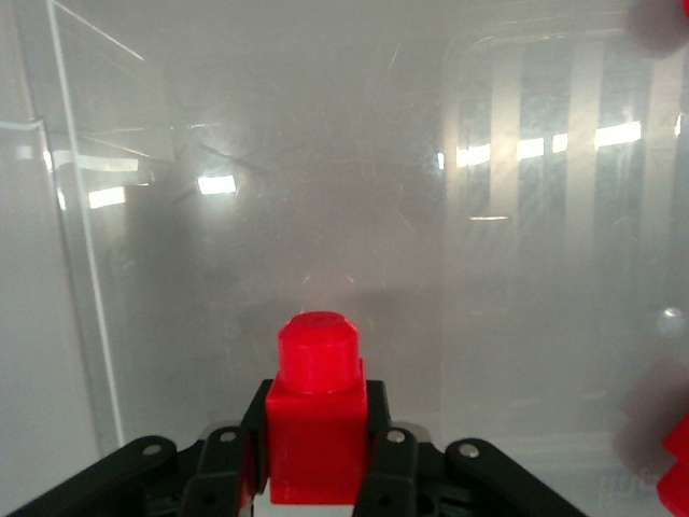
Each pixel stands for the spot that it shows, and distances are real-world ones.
The direct distance between pixel [366, 249] and pixel [422, 81] works out to 7.0 centimetres.
Pixel [422, 81] appears at a camera distance of 16.4 centimetres.
In camera coordinates, pixel [455, 390] has a depth of 18.7 centimetres.
The depth of pixel [563, 301] is 18.0 centimetres.
